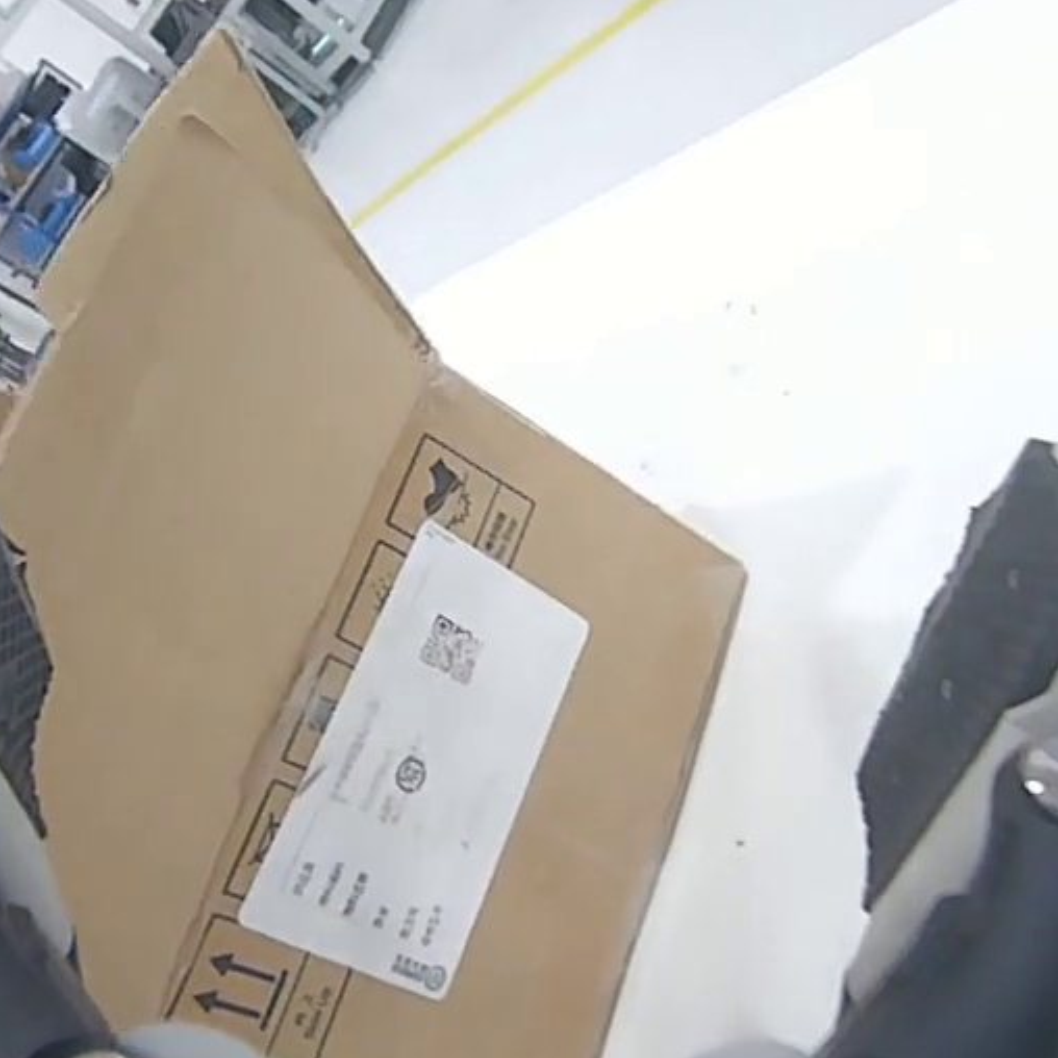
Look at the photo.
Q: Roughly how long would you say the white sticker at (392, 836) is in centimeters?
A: Best guess, 12.9 cm.
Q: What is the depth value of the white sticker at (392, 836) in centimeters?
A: Around 30.4 cm.
